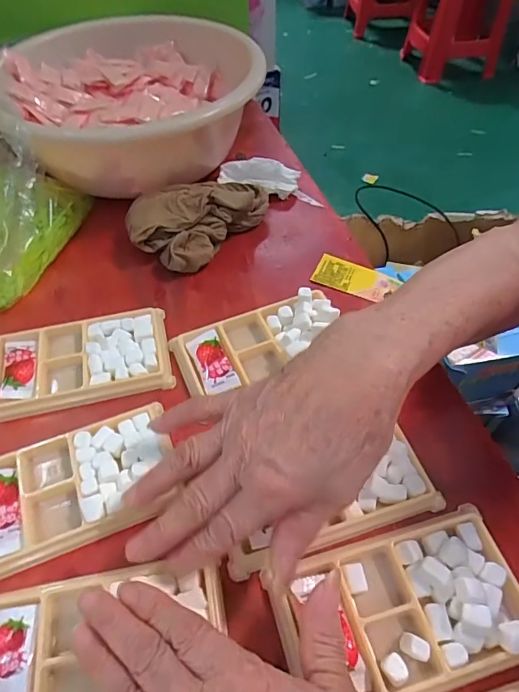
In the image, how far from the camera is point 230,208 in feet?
1.369

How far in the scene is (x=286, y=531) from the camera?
0.764ft

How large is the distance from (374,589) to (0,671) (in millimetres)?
202

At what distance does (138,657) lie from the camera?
20.9cm

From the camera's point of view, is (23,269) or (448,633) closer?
(448,633)

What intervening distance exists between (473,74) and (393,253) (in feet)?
5.220

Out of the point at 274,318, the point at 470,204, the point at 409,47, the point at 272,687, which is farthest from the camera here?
the point at 409,47

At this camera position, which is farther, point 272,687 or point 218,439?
point 218,439

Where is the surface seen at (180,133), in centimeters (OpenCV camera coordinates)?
(-6.9, -18.6, 39.8)

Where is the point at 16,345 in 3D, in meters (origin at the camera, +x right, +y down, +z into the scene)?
(-0.194, -0.001, 0.360)

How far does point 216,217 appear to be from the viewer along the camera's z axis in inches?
16.57

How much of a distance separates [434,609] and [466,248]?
8.64 inches

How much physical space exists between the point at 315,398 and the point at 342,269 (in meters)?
0.223

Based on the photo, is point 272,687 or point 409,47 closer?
point 272,687

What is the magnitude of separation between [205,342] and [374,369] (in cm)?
16.5

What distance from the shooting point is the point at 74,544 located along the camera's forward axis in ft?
0.895

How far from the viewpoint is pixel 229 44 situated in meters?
0.523

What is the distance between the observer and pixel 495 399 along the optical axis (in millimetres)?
661

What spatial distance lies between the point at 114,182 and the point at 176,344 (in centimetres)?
19.1

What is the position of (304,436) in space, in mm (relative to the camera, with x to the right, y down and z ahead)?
(21, 44, 222)

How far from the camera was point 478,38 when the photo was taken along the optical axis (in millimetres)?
2090

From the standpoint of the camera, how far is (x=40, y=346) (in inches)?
14.24

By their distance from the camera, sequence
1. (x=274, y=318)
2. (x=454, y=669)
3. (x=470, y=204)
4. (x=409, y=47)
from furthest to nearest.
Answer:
(x=409, y=47) > (x=470, y=204) > (x=274, y=318) > (x=454, y=669)
